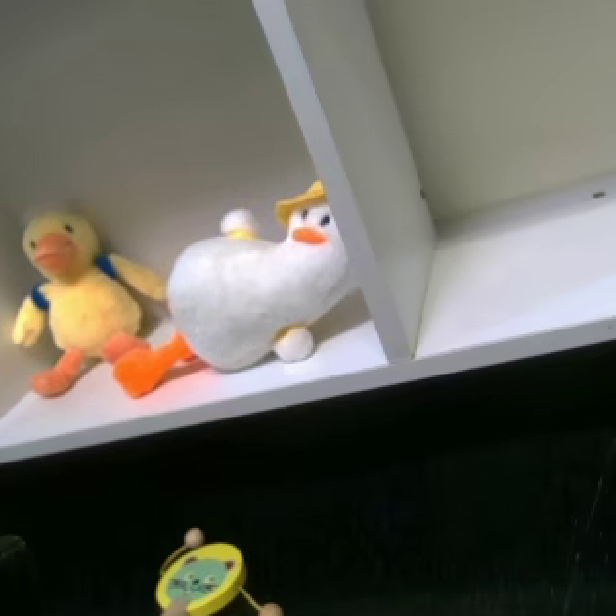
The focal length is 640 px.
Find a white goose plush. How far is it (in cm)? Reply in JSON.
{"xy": [249, 294], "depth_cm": 34.4}
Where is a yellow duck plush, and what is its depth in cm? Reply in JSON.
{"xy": [81, 296], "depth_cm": 46.0}
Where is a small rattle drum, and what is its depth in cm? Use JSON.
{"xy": [190, 585], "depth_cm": 35.3}
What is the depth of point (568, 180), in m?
0.47
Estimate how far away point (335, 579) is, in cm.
33.4
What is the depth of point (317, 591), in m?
0.33
